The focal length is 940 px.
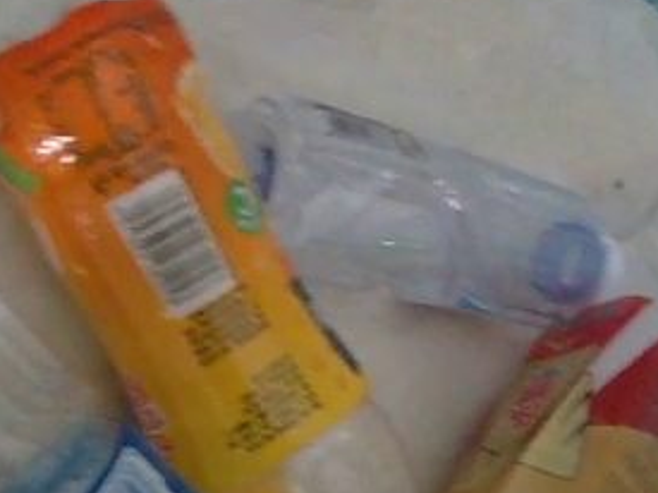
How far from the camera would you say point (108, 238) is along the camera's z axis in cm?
22.9

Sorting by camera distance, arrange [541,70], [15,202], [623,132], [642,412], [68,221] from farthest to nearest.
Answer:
[623,132], [541,70], [642,412], [15,202], [68,221]

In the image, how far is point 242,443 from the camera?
9.10 inches

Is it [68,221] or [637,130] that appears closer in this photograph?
[68,221]

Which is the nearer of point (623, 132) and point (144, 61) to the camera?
point (144, 61)

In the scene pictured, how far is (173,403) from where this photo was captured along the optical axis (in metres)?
0.235

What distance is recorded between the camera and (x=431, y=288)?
33.8 centimetres

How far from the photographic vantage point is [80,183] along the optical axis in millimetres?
227

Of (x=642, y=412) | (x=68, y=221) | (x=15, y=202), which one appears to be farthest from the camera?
(x=642, y=412)

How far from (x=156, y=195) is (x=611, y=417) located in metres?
0.181

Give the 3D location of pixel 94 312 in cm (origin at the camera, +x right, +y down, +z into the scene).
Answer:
(-6.2, 1.7, 24.2)

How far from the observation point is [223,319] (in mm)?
233

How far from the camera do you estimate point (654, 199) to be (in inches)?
16.74

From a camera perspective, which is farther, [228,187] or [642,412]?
[642,412]

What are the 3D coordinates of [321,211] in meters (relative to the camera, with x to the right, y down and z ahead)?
(-0.003, -0.010, 0.287)

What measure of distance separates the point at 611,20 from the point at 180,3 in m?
0.301

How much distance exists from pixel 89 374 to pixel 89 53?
9.2 cm

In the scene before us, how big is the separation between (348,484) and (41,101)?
123 millimetres

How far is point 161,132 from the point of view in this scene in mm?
232

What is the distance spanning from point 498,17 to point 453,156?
0.169m

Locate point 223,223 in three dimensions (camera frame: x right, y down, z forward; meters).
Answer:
(-0.027, -0.006, 0.237)

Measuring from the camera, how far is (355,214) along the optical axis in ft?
0.962

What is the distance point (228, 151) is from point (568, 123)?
280 mm
